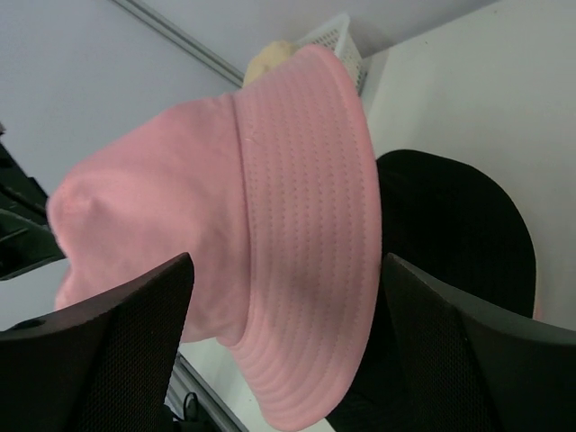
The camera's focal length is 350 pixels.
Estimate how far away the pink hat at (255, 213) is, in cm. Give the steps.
Actual span ≈ 15.5 cm
Endpoints: (120, 139), (378, 281)
Apparent span = √((378 - 120)² + (281 - 139)²) = 294 px
Depth = focal length × actual span / apparent span = 350 × 15.5 / 294 = 18.5 cm
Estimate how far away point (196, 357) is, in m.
0.759
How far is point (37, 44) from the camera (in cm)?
69.2
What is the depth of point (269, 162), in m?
0.172
